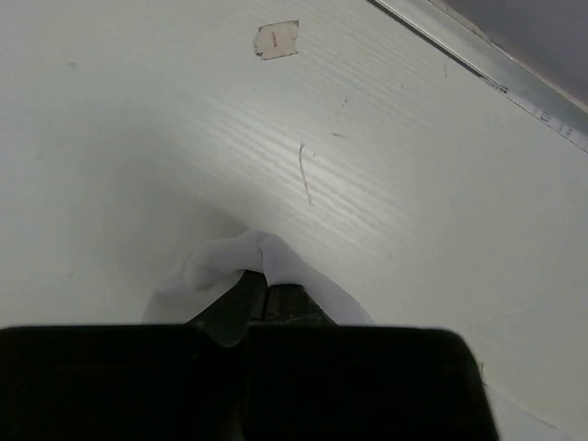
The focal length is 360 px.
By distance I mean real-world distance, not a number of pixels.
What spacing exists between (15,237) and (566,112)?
37.7cm

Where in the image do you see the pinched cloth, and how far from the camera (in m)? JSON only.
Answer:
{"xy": [266, 262], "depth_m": 0.135}

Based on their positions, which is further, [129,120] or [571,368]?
[571,368]

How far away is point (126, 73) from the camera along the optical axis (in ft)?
0.71

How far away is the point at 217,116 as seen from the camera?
0.732 ft

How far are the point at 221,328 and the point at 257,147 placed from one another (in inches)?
6.55

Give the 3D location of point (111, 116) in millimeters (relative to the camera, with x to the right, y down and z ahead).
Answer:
(-107, -65, 217)

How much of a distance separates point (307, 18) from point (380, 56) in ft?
0.17

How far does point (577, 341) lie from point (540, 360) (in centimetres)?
3.1

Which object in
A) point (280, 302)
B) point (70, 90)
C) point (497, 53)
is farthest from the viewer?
point (497, 53)

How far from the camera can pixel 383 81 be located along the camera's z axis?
0.758ft

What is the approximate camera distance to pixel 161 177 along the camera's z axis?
22.3 centimetres

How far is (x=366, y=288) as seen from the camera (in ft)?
0.80

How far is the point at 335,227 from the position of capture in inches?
9.32

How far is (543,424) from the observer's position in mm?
266

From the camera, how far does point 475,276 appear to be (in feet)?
0.82

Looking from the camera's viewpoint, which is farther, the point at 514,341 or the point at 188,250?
the point at 514,341

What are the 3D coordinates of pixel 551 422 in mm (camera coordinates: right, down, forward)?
(197, 148, 266)
